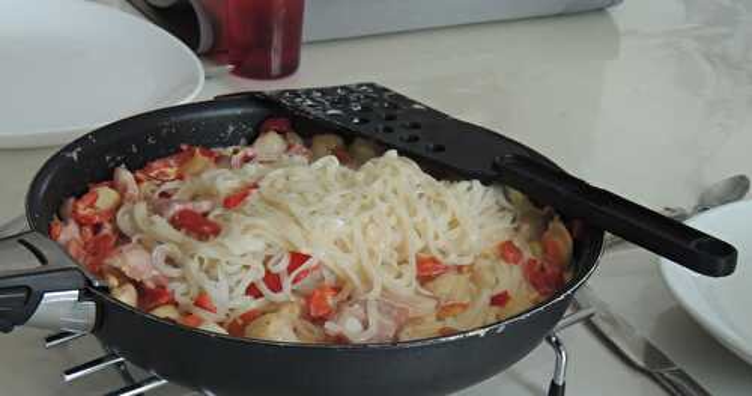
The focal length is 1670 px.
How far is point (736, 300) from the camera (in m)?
0.877
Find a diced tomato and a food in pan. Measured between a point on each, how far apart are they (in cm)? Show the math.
Diced tomato: at (196, 225), depth ≈ 79.6 cm
Food in pan: at (312, 241), depth ≈ 77.9 cm
Difference in the image plane ≈ 5.6 cm
Depth difference = 79.6 - 77.9 = 1.7 cm
Distance = sqrt(difference in the image plane^2 + depth difference^2) = sqrt(5.6^2 + 1.7^2) = 5.9 cm
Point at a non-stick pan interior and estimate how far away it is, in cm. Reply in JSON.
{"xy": [221, 133], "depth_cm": 89.4}
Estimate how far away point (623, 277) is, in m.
0.924
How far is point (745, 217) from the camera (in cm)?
94.5
